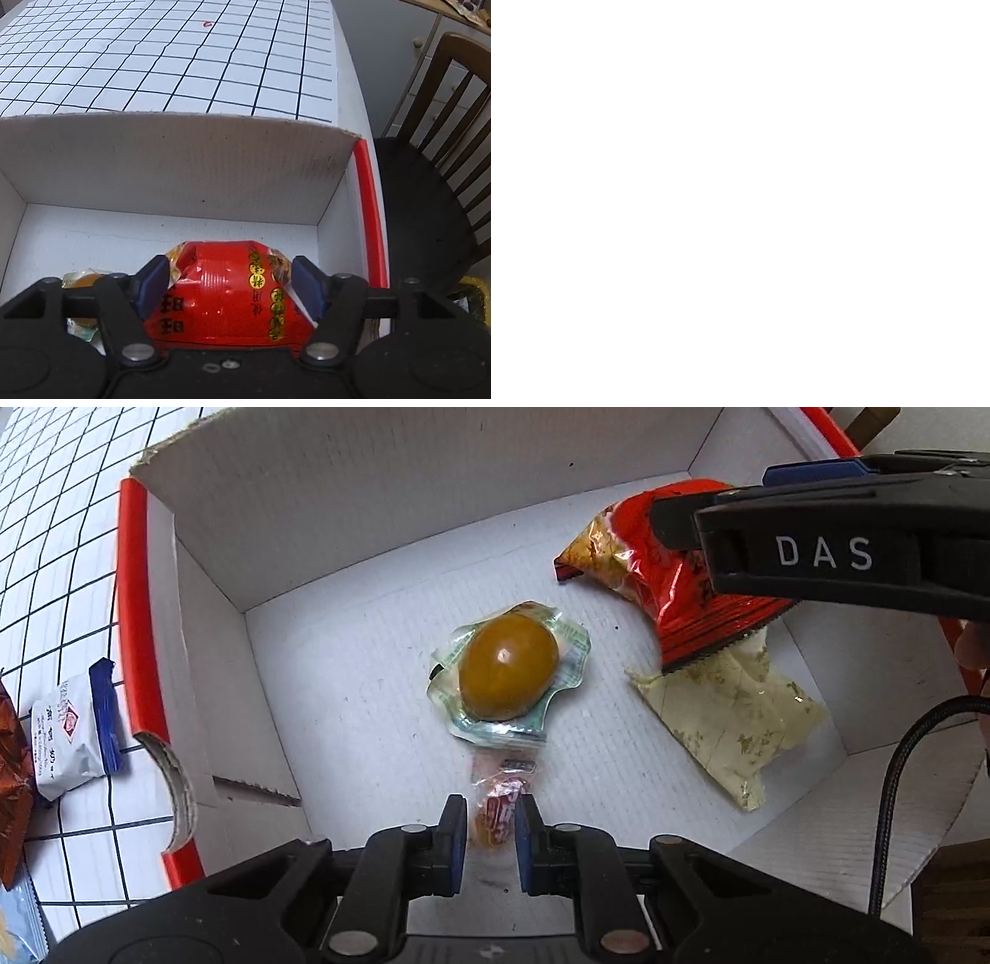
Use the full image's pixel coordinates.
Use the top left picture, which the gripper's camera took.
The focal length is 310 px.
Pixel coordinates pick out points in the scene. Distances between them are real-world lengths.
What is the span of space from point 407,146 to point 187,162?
0.73m

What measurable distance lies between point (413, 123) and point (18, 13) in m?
1.05

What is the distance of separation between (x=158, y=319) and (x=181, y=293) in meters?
0.02

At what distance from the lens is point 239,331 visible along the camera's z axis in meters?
0.15

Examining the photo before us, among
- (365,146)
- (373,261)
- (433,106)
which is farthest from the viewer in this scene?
(433,106)

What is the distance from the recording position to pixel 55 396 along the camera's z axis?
0.127 ft

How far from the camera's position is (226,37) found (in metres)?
0.41

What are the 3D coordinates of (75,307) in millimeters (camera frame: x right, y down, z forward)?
(-51, 33, 80)

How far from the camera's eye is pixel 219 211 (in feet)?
0.80

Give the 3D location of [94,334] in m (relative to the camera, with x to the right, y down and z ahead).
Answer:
(-0.104, 0.095, 0.185)

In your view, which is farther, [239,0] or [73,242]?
[239,0]

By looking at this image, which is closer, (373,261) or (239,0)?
(373,261)

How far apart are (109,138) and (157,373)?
0.533 feet

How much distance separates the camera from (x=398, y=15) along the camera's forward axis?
0.59 m

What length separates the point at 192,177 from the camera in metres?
0.21

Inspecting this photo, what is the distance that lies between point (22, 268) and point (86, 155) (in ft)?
0.42

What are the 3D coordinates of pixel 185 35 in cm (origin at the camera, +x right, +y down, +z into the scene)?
(-8.7, -24.2, 40.9)

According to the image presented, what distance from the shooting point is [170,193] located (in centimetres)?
22.6

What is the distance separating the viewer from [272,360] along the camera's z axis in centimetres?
5.7

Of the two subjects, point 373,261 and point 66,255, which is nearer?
point 373,261

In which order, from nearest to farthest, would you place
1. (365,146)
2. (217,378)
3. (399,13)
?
(217,378), (365,146), (399,13)

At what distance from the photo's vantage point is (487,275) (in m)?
0.69

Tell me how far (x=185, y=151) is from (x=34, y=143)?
0.11 meters
